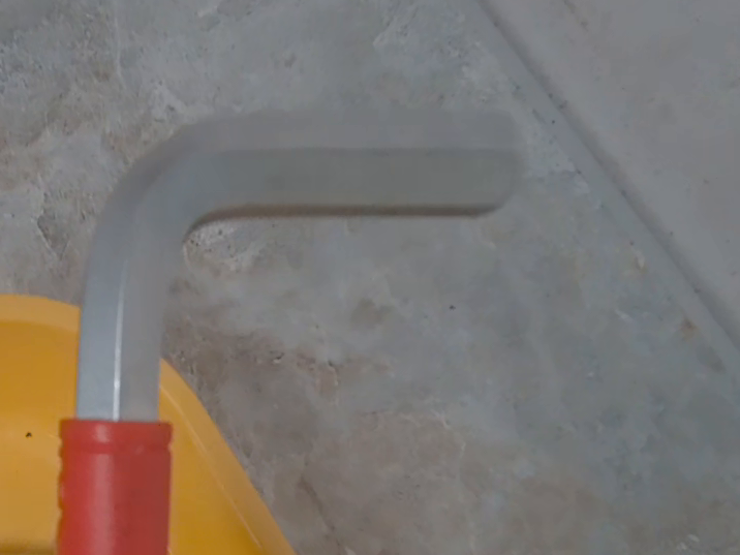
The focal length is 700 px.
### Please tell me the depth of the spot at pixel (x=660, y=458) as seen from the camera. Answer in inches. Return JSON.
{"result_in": 12.5}

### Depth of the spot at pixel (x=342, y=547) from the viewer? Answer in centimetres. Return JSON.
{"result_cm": 23.7}

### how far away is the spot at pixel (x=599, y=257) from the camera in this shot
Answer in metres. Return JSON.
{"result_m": 0.340}

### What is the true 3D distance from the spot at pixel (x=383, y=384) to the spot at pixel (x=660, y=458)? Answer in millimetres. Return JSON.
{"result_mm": 116}

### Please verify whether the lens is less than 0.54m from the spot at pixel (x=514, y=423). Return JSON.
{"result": true}

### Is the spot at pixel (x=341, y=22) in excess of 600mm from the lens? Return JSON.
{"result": false}

